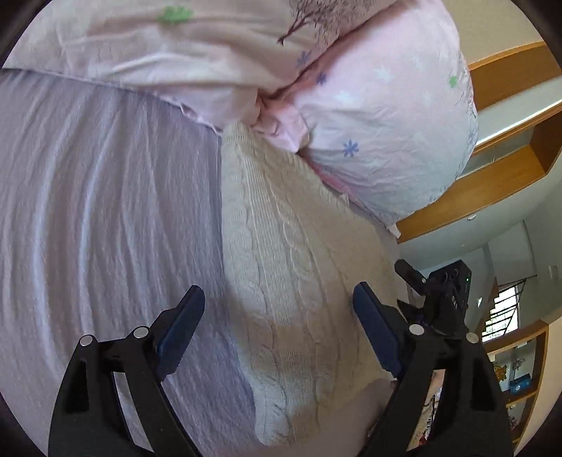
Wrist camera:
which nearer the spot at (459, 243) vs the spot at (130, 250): the spot at (130, 250)
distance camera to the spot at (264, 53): 14.2 cm
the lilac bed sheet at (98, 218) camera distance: 9.0 cm
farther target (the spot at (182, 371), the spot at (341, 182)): the spot at (341, 182)
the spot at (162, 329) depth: 7.0 cm
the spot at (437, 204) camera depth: 137.6 cm
